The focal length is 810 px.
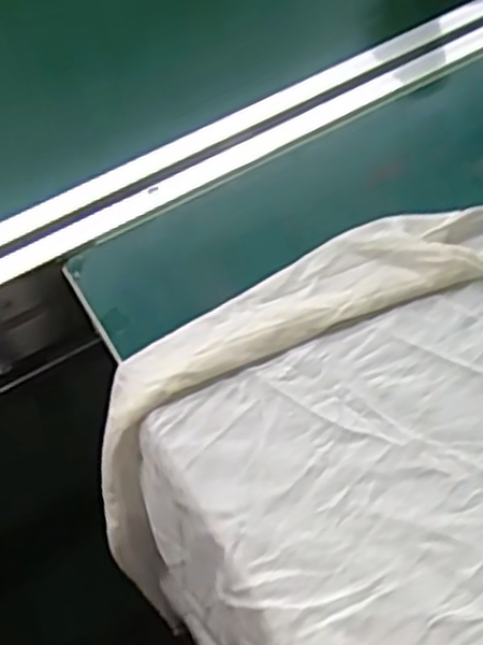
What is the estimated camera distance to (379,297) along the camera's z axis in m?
0.374

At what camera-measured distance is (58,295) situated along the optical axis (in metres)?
0.436

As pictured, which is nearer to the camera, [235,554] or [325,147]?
[235,554]

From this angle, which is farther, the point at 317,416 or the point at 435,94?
the point at 435,94

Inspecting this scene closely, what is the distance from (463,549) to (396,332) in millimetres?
102

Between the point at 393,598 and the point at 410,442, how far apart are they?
0.209 ft

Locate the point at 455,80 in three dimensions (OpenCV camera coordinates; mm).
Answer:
(132, -149, 490)

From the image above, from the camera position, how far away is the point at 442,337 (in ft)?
1.198

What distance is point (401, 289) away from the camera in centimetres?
37.4

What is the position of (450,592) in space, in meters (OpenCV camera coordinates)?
(0.078, 0.101, 0.303)

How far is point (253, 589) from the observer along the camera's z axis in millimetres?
314

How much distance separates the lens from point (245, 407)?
0.359 meters

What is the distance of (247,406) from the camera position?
1.178 ft

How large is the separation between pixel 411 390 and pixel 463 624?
0.320 feet

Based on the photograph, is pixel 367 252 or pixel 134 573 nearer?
pixel 367 252

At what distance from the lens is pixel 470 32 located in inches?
18.99

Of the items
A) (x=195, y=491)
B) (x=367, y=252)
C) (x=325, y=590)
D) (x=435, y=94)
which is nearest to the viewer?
(x=325, y=590)

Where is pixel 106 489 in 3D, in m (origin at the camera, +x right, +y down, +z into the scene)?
(-0.062, 0.078, 0.388)

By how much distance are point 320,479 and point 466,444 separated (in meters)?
0.062

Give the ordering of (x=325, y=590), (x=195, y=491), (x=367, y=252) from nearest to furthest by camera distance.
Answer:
(x=325, y=590), (x=195, y=491), (x=367, y=252)

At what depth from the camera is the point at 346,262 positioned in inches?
15.05

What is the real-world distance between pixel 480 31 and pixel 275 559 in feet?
1.119

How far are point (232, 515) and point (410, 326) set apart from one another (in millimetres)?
117
